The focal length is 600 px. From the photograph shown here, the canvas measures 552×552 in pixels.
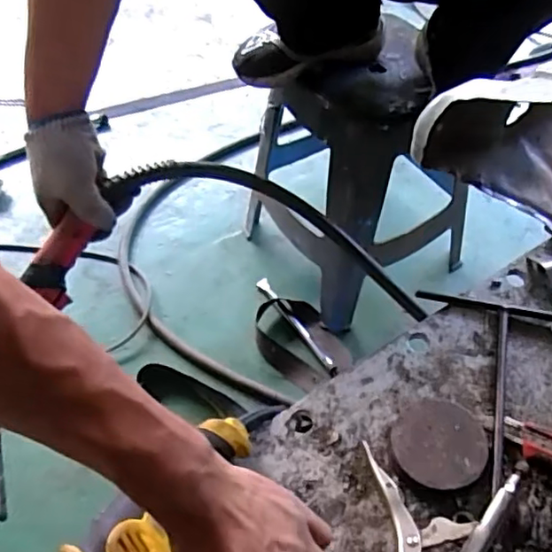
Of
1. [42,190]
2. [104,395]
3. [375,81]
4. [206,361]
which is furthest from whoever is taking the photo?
[206,361]

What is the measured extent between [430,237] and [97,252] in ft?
2.393

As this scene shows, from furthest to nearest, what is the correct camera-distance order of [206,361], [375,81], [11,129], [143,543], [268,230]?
1. [11,129]
2. [268,230]
3. [206,361]
4. [375,81]
5. [143,543]

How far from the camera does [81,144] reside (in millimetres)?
656

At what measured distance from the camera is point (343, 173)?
99.8 cm

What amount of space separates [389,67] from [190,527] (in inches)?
34.96

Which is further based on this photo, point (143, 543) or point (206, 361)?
point (206, 361)

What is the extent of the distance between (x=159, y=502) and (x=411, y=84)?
2.716 feet

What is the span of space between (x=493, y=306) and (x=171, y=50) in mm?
1679

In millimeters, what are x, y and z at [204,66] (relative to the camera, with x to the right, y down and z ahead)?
(-223, -664, 1931)

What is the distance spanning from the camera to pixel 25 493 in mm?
1063

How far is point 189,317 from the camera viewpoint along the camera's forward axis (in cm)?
127.9

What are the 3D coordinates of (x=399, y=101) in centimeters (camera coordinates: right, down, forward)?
(20.1, -28.3, 96.6)

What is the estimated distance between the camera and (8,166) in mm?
1548

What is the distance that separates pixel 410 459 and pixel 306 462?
0.302 feet

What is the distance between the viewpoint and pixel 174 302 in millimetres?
1305

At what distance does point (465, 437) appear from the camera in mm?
520

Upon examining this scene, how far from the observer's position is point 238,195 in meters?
1.488

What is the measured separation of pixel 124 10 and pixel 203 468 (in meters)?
2.074

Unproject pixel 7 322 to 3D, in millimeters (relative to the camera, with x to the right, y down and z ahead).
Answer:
(-137, 24, 320)

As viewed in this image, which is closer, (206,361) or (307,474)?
(307,474)

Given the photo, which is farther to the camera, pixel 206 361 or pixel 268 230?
pixel 268 230

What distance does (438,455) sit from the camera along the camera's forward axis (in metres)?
0.508
